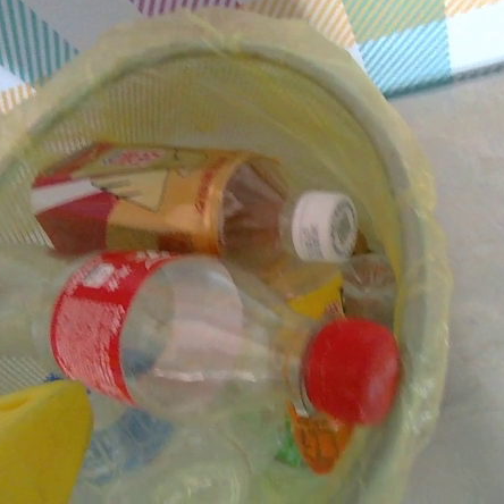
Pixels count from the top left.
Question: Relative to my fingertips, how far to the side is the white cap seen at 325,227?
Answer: right by 0.6 cm

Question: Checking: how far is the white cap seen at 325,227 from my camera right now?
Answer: 17.3 cm

